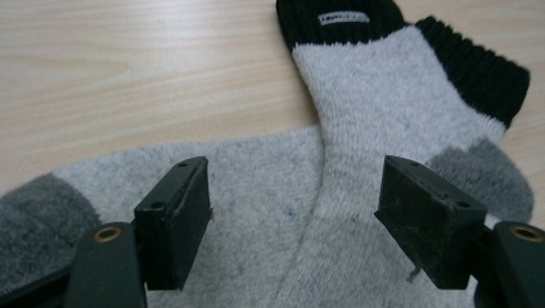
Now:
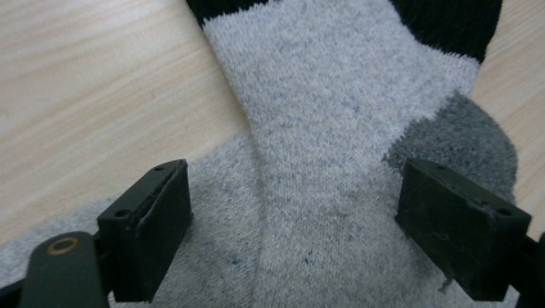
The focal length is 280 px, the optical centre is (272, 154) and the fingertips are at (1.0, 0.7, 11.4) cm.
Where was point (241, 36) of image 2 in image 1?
[323, 59]
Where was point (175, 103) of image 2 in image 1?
[257, 95]
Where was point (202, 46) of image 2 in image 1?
[285, 64]
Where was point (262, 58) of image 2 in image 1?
[339, 75]
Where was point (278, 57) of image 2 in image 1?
[351, 77]
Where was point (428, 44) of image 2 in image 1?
[466, 101]
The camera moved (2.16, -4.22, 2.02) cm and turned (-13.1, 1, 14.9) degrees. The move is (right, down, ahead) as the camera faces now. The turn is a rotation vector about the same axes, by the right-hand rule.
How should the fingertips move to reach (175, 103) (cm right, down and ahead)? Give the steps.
Match in image 1: (257, 95)
Lens distortion: small
With the camera's turn undone = (257, 95) rotated by (13.1, -1, -14.9) degrees = (226, 31)
Disparity in y = 31 - 103 = -72 px
Pixels from centre = 31 - 154 = -123 px
Depth = (focal length · move down - pixels from centre · move ahead) / disparity = (280 · (-4.22) - (-123) · 2.02) / (-72) = (-1181.6 - (-248.46)) / (-72) = -933.14 / (-72) = 13.0 cm
Right of the camera = (x - centre x) · depth / focal length = (175 - 272) · 13.0 / 280 = -4.5 cm
Down from the camera = (y - centre y) · depth / focal length = (103 - 154) · 13.0 / 280 = -2.4 cm
Offset = (right, down, depth) - fingertips = (-4.5, -2.4, 13.0) - (1.0, 0.7, 11.4) = (-5.5, -3.1, 1.6) cm
Is that point where the fingertips would close? no
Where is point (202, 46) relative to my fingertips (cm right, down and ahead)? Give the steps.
Match in image 1: (285, 64)
Lens distortion: small
With the camera's turn undone = (285, 64) rotated by (13.1, -1, -14.9) degrees = (246, -13)
Disparity in y = -13 - 46 = -59 px
Pixels from centre = -13 - 154 = -167 px
Depth = (focal length · move down - pixels from centre · move ahead) / disparity = (280 · (-4.22) - (-167) · 2.02) / (-59) = (-1181.6 - (-337.34)) / (-59) = -844.26 / (-59) = 14.3 cm
Right of the camera = (x - centre x) · depth / focal length = (202 - 272) · 14.3 / 280 = -3.6 cm
Down from the camera = (y - centre y) · depth / focal length = (46 - 154) · 14.3 / 280 = -5.5 cm
Offset = (right, down, depth) - fingertips = (-3.6, -5.5, 14.3) - (1.0, 0.7, 11.4) = (-4.6, -6.2, 2.9) cm
Is that point where the fingertips would close? no
